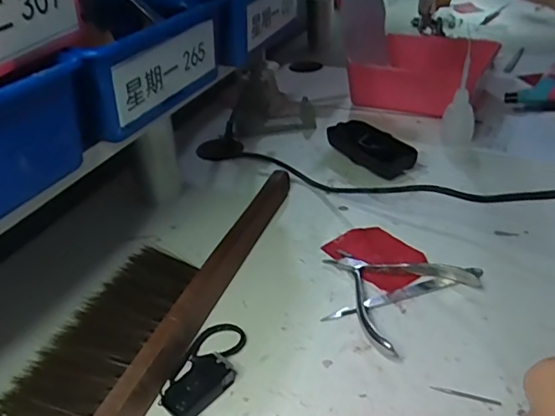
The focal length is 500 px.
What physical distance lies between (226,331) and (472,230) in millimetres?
246

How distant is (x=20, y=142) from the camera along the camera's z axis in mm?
253

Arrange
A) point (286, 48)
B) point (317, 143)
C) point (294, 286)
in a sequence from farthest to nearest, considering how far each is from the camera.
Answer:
point (286, 48)
point (317, 143)
point (294, 286)

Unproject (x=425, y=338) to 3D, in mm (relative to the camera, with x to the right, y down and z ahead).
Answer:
(105, 92, 357)

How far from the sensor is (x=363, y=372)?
13.26 inches

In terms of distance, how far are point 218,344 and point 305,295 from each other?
8.1cm

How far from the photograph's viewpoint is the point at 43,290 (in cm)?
46.2

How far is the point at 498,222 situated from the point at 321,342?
8.33 inches

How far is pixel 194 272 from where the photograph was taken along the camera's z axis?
400mm

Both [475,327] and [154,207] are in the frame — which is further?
[154,207]

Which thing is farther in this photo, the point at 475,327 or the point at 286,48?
the point at 286,48

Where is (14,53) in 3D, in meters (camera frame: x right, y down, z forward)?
(-0.129, -0.076, 0.246)

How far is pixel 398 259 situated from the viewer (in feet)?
1.385

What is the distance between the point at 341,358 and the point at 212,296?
10.8cm

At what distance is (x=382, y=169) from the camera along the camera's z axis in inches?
21.21

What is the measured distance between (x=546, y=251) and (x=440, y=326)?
0.431ft

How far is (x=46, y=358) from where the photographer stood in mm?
341

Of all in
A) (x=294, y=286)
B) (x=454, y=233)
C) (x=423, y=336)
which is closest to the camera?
(x=423, y=336)

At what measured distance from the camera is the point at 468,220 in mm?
473

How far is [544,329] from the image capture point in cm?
36.2

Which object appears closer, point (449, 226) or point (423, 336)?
point (423, 336)

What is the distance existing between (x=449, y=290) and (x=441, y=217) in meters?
0.101

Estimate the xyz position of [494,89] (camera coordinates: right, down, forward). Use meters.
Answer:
(0.325, -0.178, 0.755)
